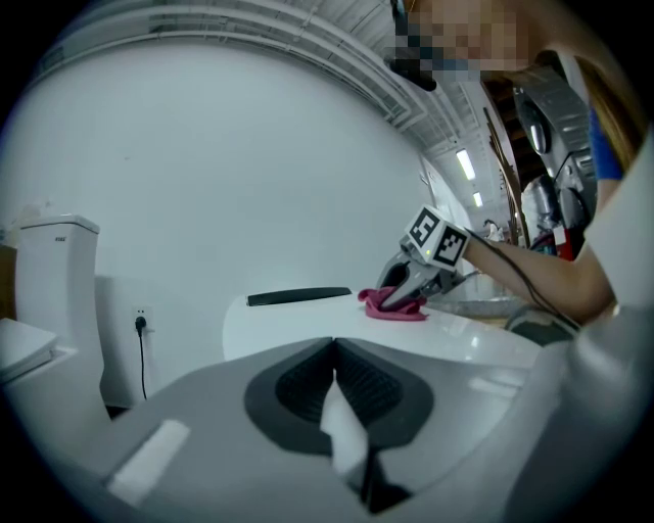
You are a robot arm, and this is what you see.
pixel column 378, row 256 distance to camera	98.2 centimeters
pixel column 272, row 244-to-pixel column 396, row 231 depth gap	54.8 centimeters
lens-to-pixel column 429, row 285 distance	22.6 centimeters
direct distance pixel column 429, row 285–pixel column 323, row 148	101.6 centimeters
